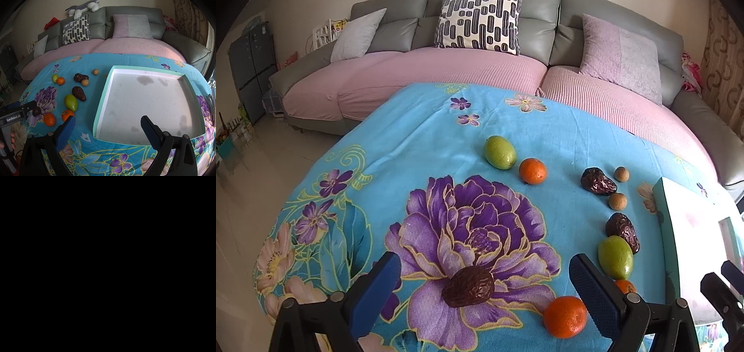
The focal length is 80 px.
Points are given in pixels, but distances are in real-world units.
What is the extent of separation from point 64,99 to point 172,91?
0.327 meters

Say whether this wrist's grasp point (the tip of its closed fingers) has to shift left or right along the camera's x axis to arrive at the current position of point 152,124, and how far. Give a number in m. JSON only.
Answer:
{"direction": "right", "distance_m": 0.050}

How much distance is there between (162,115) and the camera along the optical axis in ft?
0.541

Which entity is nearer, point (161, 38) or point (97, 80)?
point (97, 80)

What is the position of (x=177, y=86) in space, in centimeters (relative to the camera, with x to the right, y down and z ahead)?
(24.3, -2.4, 21.1)

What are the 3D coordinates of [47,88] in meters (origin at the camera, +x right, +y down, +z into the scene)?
(-0.263, -0.021, 0.296)

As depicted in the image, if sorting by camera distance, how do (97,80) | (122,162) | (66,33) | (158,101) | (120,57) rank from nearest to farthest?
(122,162)
(158,101)
(97,80)
(120,57)
(66,33)

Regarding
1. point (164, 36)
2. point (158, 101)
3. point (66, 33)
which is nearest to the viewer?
point (158, 101)

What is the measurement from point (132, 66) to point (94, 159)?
279 millimetres

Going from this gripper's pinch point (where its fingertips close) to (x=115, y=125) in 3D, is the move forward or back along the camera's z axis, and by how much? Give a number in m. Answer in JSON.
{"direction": "forward", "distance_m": 0.042}

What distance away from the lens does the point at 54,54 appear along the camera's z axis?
667mm

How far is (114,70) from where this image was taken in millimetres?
279

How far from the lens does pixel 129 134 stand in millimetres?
154

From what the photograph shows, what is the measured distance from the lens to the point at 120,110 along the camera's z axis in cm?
19.4

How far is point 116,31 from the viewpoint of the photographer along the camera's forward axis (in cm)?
63.4

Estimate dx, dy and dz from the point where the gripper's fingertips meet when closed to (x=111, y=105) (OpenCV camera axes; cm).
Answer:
(0.9, -0.5, 7.6)

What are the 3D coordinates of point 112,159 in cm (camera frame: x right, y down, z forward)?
(0.9, 12.7, 12.2)

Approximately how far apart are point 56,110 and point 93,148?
16.4 cm

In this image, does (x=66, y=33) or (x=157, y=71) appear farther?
(x=66, y=33)

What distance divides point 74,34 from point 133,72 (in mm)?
886

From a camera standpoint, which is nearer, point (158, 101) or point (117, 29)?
point (158, 101)

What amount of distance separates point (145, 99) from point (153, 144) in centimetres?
15.1

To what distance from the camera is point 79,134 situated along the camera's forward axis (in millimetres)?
166

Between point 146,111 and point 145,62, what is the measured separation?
23.7 centimetres

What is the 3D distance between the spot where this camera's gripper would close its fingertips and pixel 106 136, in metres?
0.061

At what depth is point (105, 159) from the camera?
0.123 m

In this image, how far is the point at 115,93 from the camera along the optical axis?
230 mm
